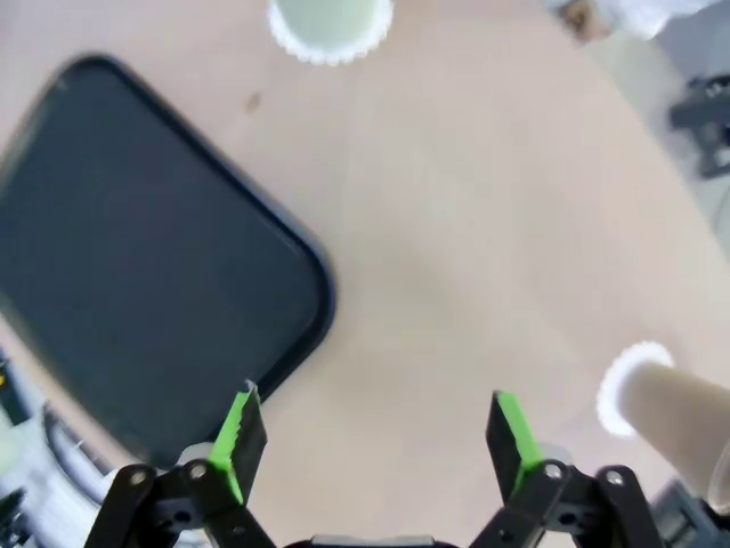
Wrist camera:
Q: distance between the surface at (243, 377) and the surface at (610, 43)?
159 centimetres

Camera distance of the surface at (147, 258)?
30 centimetres

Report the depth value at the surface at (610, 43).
113 centimetres

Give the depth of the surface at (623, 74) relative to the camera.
115 centimetres

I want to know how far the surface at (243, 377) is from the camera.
31 centimetres

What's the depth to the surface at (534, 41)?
28 centimetres

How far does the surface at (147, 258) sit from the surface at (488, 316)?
28 centimetres

